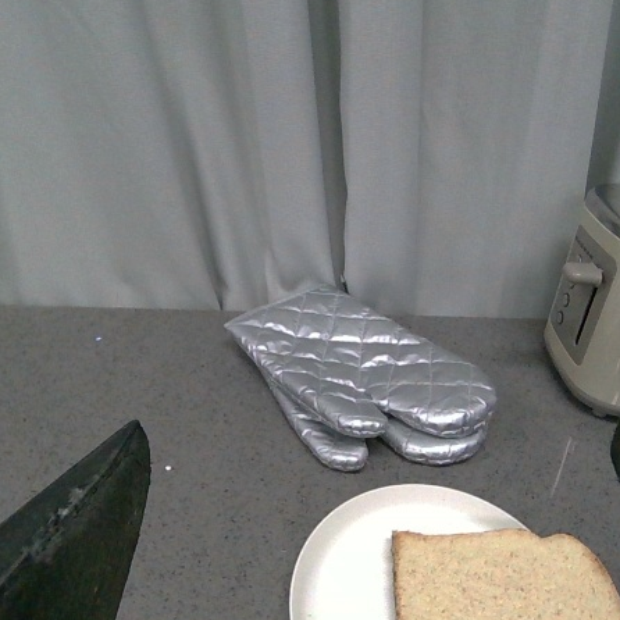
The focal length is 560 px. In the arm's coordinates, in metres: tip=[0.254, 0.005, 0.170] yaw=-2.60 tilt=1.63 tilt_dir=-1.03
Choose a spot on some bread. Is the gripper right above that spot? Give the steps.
Bread: at (503, 595)
Where the gripper would land: below the picture
Gap right in the picture ≈ 0.115 m
Gap up in the picture ≈ 0.157 m
Picture right, in the arm's axes = (cos(yaw), sin(yaw)) = (cos(-2.60), sin(-2.60)) = (-0.857, -0.516)
Picture up, in the arm's axes = (-sin(yaw), cos(yaw)) = (0.516, -0.857)
Move = gap right × picture right + gap up × picture up = 0.115 × (-0.857, -0.516) + 0.157 × (0.516, -0.857) = (-0.018, -0.194) m
Target = tip + move = (0.254, 0.005) + (-0.018, -0.194) = (0.236, -0.189) m
Length of the move = √((-0.018)² + (-0.194)²) = 0.195 m
Lined up (within 0.02 m)? 0.195 ≥ 0.02, so no
